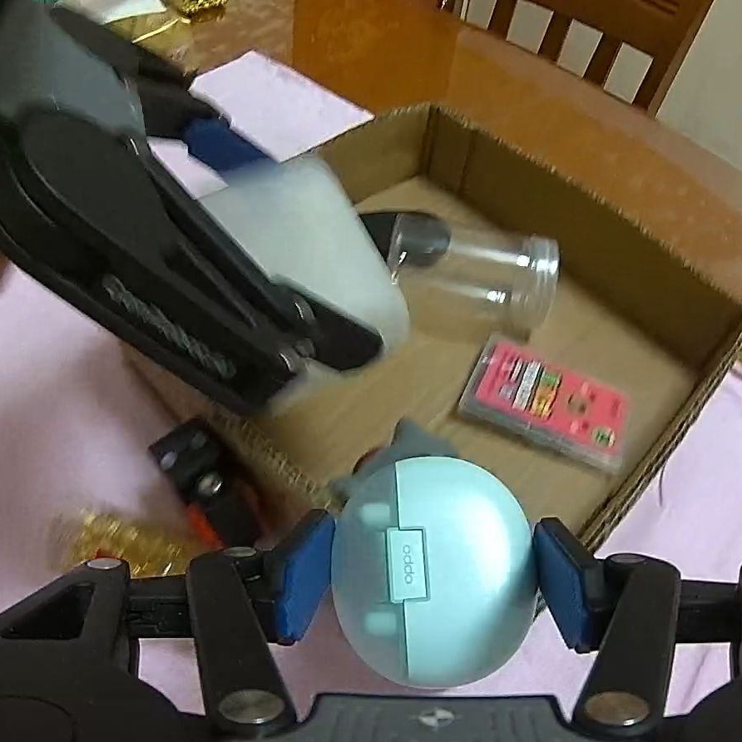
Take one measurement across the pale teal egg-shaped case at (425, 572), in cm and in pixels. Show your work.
True span ≈ 4.2 cm
Edges: (332, 572), (535, 572)
Apparent span = 535 − 332 = 203 px
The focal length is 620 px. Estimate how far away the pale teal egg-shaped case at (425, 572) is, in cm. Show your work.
Depth = focal length × true span ÷ apparent span = 620 × 4.2 ÷ 203 = 12.8 cm
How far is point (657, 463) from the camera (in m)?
0.242
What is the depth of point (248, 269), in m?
0.145
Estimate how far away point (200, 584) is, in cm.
8.5
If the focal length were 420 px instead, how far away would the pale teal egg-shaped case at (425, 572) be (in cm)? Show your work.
Depth = focal length × true span ÷ apparent span = 420 × 4.2 ÷ 203 = 8.7 cm
